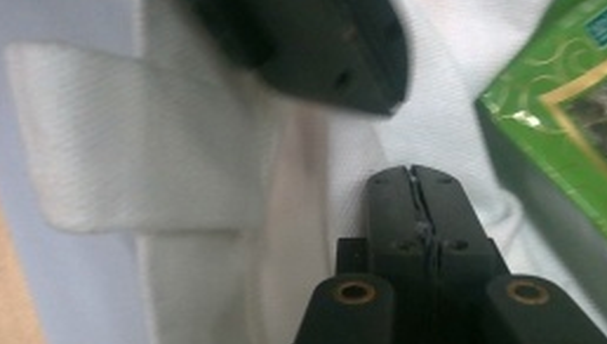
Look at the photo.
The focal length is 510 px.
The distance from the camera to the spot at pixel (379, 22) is 7.2 cm.
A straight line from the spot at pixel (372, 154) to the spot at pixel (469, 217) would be 2.8 cm long.
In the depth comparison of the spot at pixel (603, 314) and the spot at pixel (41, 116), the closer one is the spot at pixel (41, 116).
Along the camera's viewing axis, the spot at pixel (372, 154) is 9.4 cm out.
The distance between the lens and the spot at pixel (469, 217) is 7.0 cm.
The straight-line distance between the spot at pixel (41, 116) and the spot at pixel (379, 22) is 4.4 cm.
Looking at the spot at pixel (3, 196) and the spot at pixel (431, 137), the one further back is the spot at pixel (3, 196).
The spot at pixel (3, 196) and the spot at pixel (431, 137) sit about 13.5 cm from each other.
